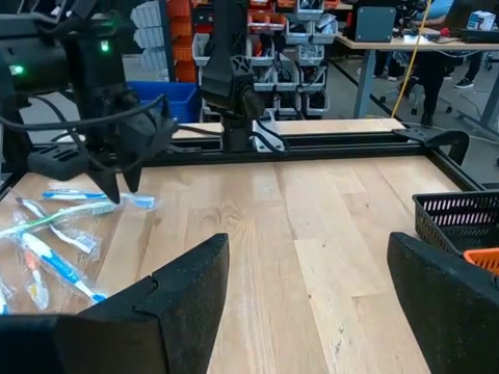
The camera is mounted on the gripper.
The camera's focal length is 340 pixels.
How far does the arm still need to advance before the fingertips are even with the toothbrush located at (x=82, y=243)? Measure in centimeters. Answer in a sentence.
Depth-wise, along the approach, the toothbrush located at (x=82, y=243) lies in front of the fingers by 27.9cm.

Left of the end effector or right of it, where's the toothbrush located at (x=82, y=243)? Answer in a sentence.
The toothbrush located at (x=82, y=243) is positioned to the gripper's left.

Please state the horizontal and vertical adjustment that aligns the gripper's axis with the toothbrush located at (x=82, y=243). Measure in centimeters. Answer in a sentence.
The alignment correction needed for the toothbrush located at (x=82, y=243) in the gripper's own frame is 25.7cm to the left and 16.1cm down.

